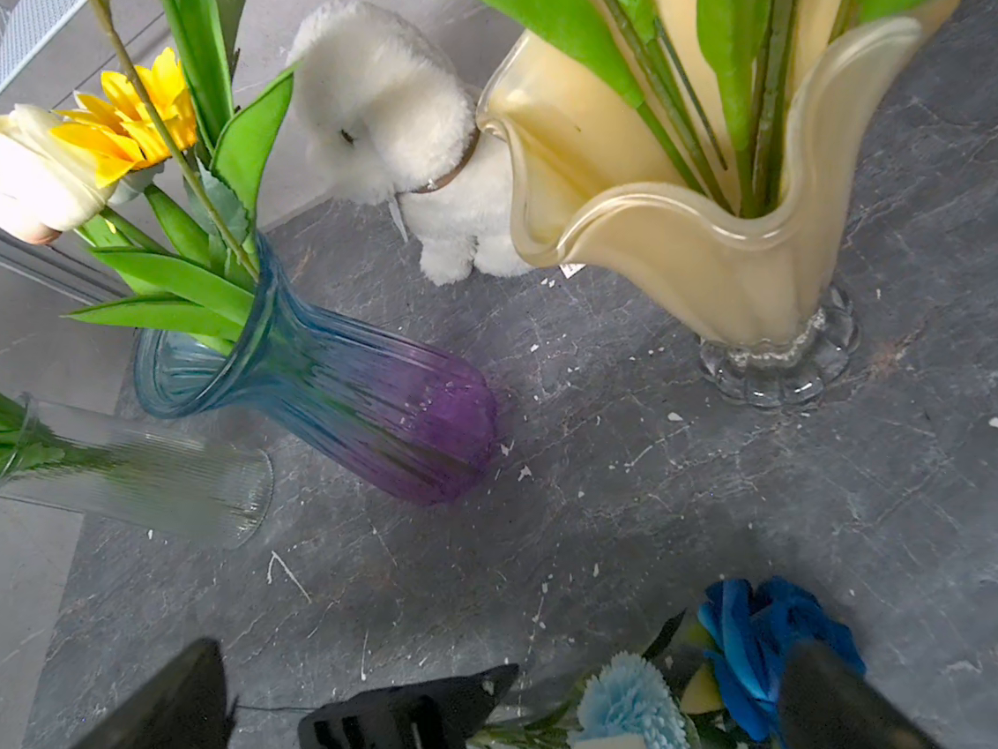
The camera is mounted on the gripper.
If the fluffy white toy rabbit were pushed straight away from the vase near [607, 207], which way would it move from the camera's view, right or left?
left
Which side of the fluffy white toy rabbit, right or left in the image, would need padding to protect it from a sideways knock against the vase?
right
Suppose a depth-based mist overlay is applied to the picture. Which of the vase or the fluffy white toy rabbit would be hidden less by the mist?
the vase
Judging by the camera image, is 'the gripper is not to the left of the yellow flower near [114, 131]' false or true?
true
